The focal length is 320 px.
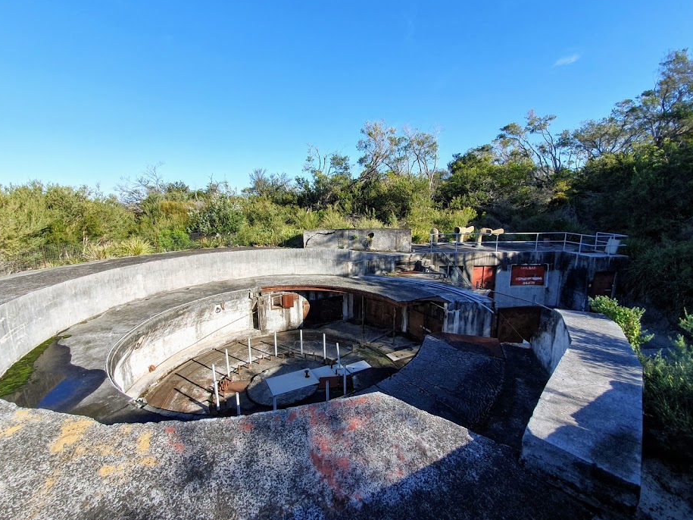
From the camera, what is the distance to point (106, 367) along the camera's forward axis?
512 cm

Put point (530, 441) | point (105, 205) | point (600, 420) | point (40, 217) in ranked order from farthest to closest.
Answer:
1. point (105, 205)
2. point (40, 217)
3. point (600, 420)
4. point (530, 441)

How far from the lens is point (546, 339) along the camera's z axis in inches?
226

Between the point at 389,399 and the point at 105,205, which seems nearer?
the point at 389,399

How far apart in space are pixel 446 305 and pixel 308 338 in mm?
4392

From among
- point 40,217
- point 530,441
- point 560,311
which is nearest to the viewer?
point 530,441

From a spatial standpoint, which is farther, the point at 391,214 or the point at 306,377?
the point at 391,214

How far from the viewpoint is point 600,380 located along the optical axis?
114 inches

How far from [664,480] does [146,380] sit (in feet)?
27.9

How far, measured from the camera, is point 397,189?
70.4 ft

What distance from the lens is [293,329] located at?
10672 mm

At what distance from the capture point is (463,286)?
12.8 m

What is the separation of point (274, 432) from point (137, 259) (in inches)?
416

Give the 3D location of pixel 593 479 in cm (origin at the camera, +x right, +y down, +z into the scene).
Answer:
(135, 120, 175)

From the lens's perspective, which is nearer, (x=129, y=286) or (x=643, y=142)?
(x=129, y=286)

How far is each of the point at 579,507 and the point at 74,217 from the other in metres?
14.8

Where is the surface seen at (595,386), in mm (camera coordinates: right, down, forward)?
(2132, 1088, 2761)

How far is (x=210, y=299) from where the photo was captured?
359 inches

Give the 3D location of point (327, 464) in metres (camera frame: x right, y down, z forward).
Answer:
(-0.11, 1.12, 1.75)

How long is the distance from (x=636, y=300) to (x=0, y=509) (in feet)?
55.4

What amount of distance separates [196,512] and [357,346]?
8.24 meters

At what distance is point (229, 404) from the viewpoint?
710cm

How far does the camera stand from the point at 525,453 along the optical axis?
1864 mm
